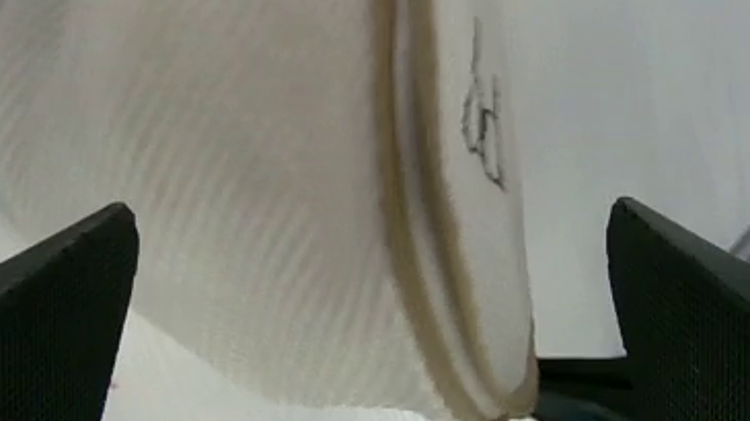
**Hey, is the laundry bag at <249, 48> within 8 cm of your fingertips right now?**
yes

